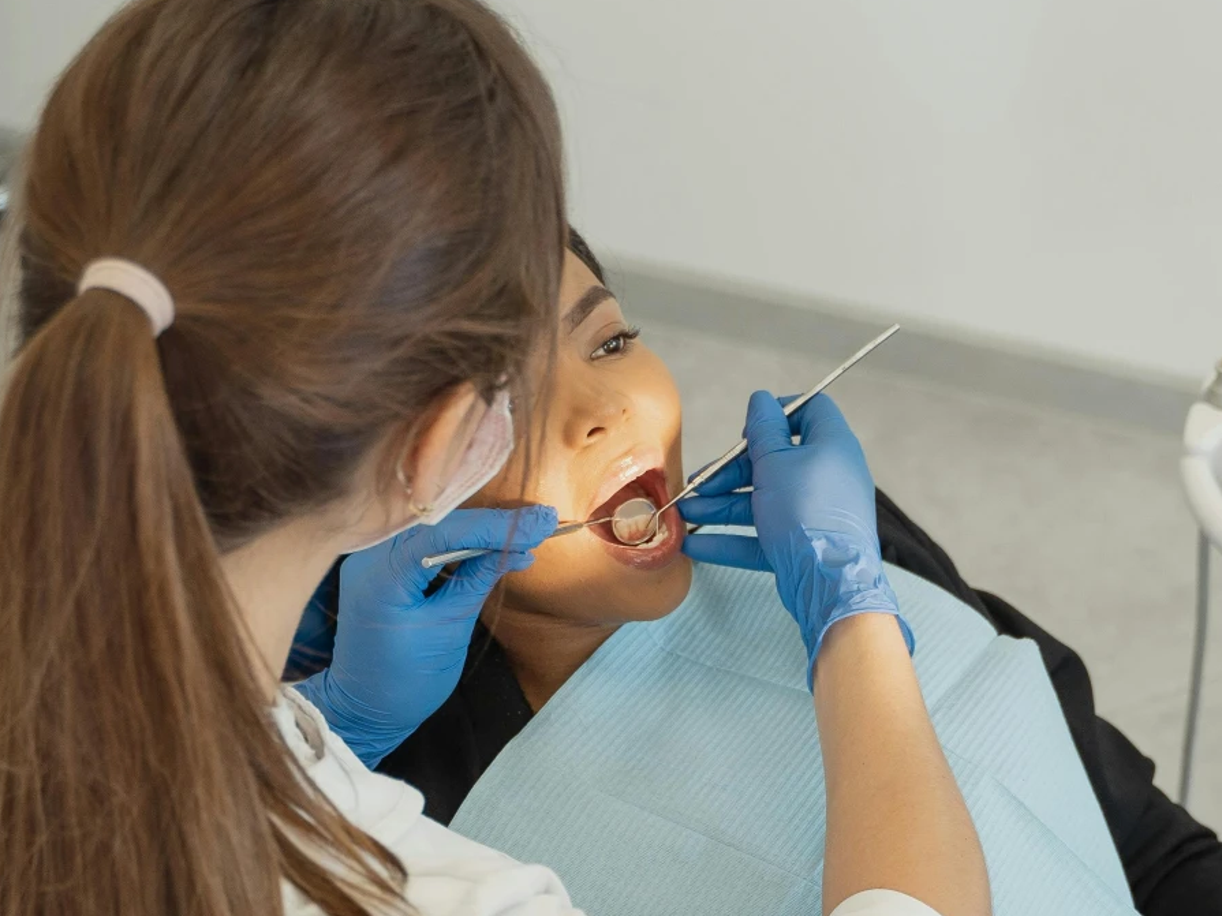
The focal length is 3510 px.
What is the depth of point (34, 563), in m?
1.265
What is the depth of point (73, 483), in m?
1.256
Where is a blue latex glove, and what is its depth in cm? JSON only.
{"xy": [800, 518], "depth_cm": 168.1}
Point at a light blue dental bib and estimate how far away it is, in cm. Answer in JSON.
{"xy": [746, 857], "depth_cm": 171.2}
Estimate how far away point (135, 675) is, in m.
1.268
